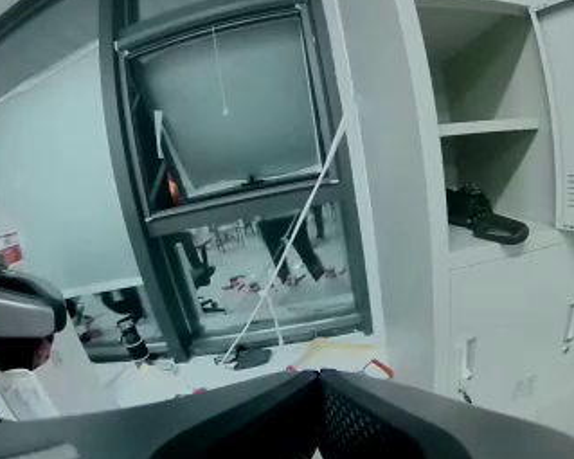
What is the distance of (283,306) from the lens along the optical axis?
1.408 m

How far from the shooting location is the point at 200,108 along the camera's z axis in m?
1.238

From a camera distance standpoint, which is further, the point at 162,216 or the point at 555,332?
the point at 162,216

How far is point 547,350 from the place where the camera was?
40.0 centimetres

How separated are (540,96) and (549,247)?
292 mm

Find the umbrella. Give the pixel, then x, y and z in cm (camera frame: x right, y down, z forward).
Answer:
(486,216), at (38.5, -2.8, 44.5)

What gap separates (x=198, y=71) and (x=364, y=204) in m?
0.964

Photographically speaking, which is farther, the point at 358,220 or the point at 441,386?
the point at 358,220

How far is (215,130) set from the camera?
4.202ft

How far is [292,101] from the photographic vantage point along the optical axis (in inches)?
47.50

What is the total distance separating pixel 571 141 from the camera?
311 millimetres

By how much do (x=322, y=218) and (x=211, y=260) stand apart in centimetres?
57.4

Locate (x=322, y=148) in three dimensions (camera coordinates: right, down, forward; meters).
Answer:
(0.167, -0.389, 1.268)

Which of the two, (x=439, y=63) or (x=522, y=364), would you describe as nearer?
(x=522, y=364)

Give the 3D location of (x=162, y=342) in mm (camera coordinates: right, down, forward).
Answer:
(-644, 568, 1288)

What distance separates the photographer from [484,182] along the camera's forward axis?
0.603 m

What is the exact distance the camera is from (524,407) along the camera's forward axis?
16.87 inches

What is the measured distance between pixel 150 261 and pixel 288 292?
679mm
